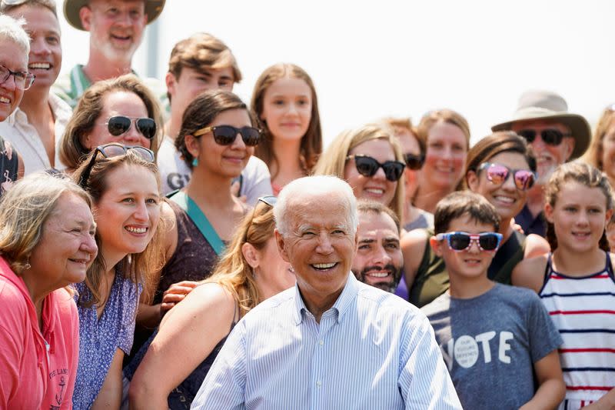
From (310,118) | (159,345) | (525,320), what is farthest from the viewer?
(310,118)

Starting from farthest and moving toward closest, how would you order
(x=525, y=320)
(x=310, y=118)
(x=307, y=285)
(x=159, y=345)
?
(x=310, y=118) → (x=525, y=320) → (x=159, y=345) → (x=307, y=285)

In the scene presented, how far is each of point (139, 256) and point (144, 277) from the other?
5.3 inches

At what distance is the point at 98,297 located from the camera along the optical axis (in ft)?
14.0

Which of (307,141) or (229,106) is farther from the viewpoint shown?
(307,141)

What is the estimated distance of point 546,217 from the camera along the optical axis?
5.88 meters

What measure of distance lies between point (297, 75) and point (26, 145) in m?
2.22

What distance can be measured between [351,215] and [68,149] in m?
2.17

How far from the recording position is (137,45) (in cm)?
689

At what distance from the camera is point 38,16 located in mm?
5691

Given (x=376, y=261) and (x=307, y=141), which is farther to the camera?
(x=307, y=141)

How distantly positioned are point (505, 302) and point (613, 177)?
2.18 meters

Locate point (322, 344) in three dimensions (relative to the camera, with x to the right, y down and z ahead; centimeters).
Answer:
(6, 56, 352)

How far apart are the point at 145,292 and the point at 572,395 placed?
2569mm

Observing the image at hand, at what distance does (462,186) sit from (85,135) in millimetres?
3102

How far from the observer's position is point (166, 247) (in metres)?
4.99

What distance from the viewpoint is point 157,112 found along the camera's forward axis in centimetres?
548

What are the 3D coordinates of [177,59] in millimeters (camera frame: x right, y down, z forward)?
(-959, -1069, 6445)

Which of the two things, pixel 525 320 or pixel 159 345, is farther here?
pixel 525 320

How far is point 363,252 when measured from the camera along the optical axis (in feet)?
17.6

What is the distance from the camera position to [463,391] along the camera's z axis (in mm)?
4996

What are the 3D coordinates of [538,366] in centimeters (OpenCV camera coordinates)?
(135, 95, 513)

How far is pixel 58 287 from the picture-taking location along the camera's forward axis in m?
3.68
